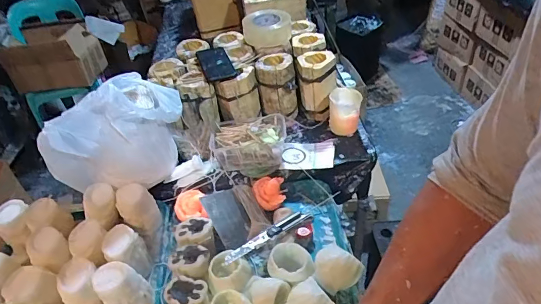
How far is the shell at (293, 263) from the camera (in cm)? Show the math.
Edge pixels: (266, 264), (314, 264)
True size ~ 8.3 cm
Apparent size = 314 - 266 = 48 px
Focal length ~ 380 px
Distance from the camera = focal length * true size / apparent size = 380 * 8.3 / 48 = 65.7 cm
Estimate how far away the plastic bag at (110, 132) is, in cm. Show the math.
Edge pixels: (37, 144), (176, 144)
True size ~ 27.9 cm
Apparent size = 176 - 37 = 139 px
Distance from the camera = focal length * true size / apparent size = 380 * 27.9 / 139 = 76.3 cm
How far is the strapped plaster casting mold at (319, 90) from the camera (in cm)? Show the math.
Edge pixels: (315, 51), (320, 121)
True size ~ 17.9 cm
Apparent size = sqrt((320 - 315)**2 + (121 - 51)**2) = 70 px
Distance from the camera = focal length * true size / apparent size = 380 * 17.9 / 70 = 97.2 cm
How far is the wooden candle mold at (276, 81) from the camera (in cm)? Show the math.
Edge pixels: (278, 52), (286, 116)
True size ~ 16.3 cm
Apparent size = sqrt((286 - 278)**2 + (116 - 52)**2) = 64 px
Distance from the camera = focal length * true size / apparent size = 380 * 16.3 / 64 = 96.8 cm
